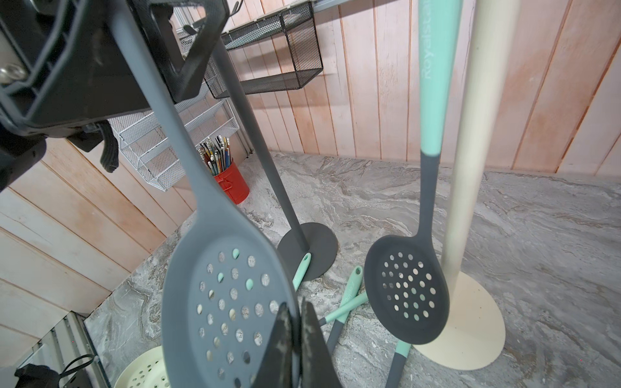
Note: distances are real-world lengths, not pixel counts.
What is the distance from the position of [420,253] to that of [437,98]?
0.540 feet

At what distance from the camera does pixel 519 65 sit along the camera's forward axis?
38.5cm

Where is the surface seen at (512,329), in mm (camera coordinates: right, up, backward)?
(290, -174, -292)

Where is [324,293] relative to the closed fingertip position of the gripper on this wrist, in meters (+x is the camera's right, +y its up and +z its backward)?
(0.050, -0.130, -0.315)

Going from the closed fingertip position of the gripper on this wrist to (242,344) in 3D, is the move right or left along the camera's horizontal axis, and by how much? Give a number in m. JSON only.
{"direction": "left", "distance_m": 0.030}

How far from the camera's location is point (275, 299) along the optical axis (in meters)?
0.10

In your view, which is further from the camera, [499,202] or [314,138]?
[314,138]

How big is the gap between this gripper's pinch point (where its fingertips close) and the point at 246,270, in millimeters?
37

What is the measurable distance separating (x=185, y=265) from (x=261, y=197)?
555 millimetres

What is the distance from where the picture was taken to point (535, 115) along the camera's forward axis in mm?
411

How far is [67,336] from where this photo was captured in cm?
52.3

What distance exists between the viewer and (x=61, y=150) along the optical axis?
1.652 ft

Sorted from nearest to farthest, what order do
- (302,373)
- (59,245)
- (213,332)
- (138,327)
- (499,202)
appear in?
(302,373) → (213,332) → (499,202) → (138,327) → (59,245)

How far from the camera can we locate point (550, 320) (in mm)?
287

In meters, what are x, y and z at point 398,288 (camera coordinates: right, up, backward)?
(0.122, -0.110, -0.262)

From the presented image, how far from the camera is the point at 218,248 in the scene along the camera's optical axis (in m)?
0.12

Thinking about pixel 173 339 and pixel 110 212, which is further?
pixel 110 212

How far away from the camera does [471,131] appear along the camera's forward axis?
0.14m

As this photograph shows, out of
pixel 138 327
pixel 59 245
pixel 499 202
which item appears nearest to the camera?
pixel 499 202

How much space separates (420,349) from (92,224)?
2.535ft

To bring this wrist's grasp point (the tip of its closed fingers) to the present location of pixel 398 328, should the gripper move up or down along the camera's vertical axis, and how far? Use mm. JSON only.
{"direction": "down", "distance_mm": 104}

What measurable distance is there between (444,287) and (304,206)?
15.94 inches

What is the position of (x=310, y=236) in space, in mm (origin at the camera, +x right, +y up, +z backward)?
(30, -98, -510)

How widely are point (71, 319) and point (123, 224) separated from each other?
0.24 m

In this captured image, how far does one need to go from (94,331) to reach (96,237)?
0.21m

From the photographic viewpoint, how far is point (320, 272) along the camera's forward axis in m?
0.44

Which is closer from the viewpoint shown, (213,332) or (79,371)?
(213,332)
